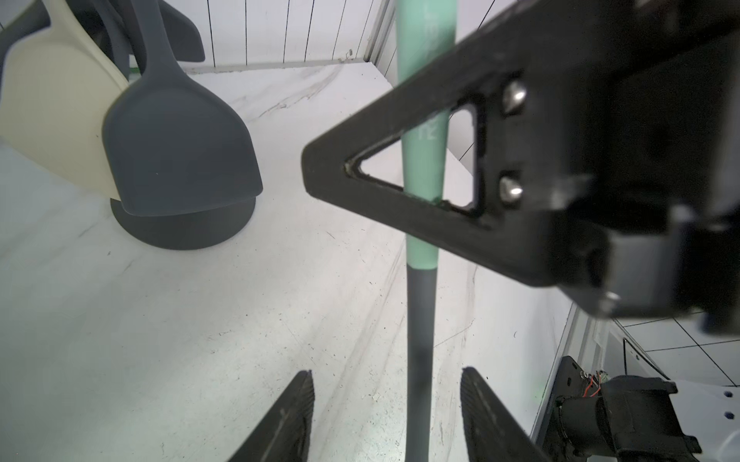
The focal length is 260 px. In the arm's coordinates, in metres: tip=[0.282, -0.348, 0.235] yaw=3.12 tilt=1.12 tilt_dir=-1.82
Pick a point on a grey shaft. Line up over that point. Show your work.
Grey shaft: at (420, 319)
Going straight down, the gripper lands at: (291, 407)
Offset right in the image: about 0.009 m
Offset up in the image: about 0.017 m
Image right, in the arm's axes = (cos(yaw), sin(yaw)) = (cos(3.12), sin(3.12)) = (-1.000, 0.022)
Image up, in the arm's axes = (-sin(yaw), cos(yaw)) = (-0.022, -1.000)
Move = offset right * image right + offset up * image up = 0.009 * (-1.000, 0.022) + 0.017 * (-0.022, -1.000) = (-0.009, -0.017) m
Target = tip + move = (0.282, -0.348) + (-0.009, -0.017) = (0.273, -0.365) m
Distance to move = sqrt((-0.009)^2 + (-0.017)^2) = 0.019 m
Lined up before moving (within 0.02 m)? 0.019 < 0.02, so yes
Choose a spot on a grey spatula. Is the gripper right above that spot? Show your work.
Grey spatula: at (180, 139)
Going straight down, the gripper lands at: (291, 407)
Offset right in the image: about -0.127 m
Offset up in the image: about 0.146 m
Image right, in the arm's axes = (cos(yaw), sin(yaw)) = (cos(3.12), sin(3.12)) = (-1.000, 0.022)
Image up, in the arm's axes = (-sin(yaw), cos(yaw)) = (-0.022, -1.000)
Move = offset right * image right + offset up * image up = -0.127 * (-1.000, 0.022) + 0.146 * (-0.022, -1.000) = (0.124, -0.149) m
Target = tip + move = (0.282, -0.348) + (0.124, -0.149) = (0.406, -0.497) m
Distance to move = sqrt(0.124^2 + (-0.149)^2) = 0.194 m
Lined up (within 0.02 m)? 0.194 >= 0.02, so no
